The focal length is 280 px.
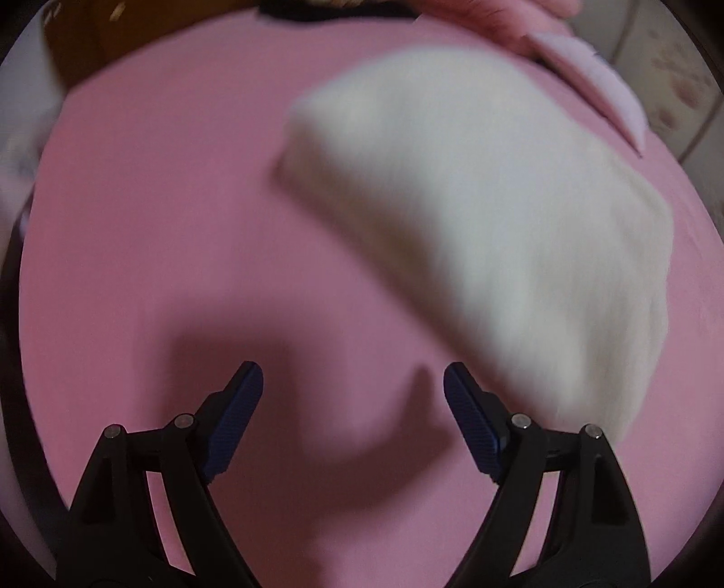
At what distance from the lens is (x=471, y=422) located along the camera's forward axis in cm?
8.4

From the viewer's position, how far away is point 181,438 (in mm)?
60

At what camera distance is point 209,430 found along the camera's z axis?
0.221 feet

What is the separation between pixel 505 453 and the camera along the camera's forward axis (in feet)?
0.21

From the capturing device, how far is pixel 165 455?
0.05 metres

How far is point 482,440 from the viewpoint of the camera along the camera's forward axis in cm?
7.4

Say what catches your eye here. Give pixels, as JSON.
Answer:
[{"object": "pink bed sheet", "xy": [159, 225]}, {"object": "folded white knitted garment", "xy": [474, 216]}, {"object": "tiled wall", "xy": [679, 81]}]
